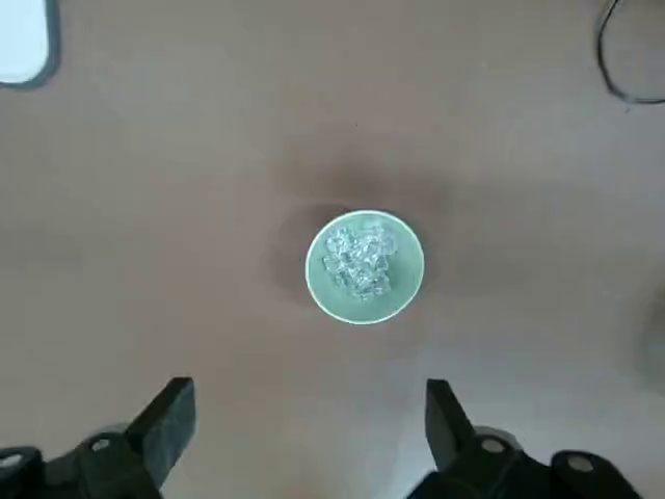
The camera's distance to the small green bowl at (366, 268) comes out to 0.430 m.
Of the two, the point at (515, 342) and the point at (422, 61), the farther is the point at (515, 342).
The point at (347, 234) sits 0.426 m from the camera.
